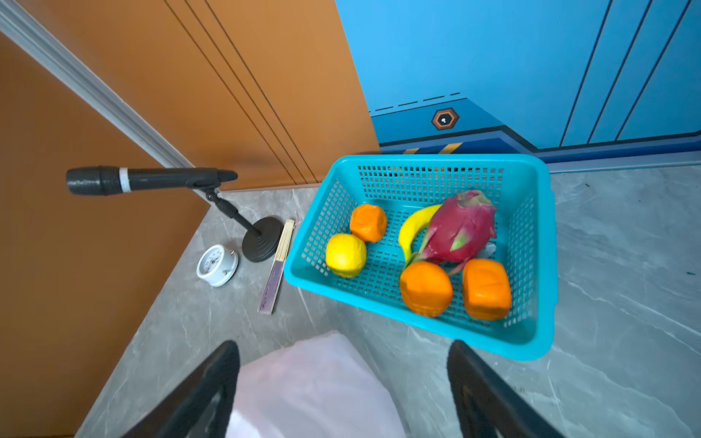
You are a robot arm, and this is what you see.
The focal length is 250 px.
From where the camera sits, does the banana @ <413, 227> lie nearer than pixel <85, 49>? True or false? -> True
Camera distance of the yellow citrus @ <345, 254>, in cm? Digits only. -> 42.0
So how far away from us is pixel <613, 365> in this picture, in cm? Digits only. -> 28.6
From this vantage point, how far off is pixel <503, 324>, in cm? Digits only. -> 33.2
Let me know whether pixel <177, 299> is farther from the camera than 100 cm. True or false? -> False
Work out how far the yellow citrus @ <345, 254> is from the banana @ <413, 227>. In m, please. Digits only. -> 0.133
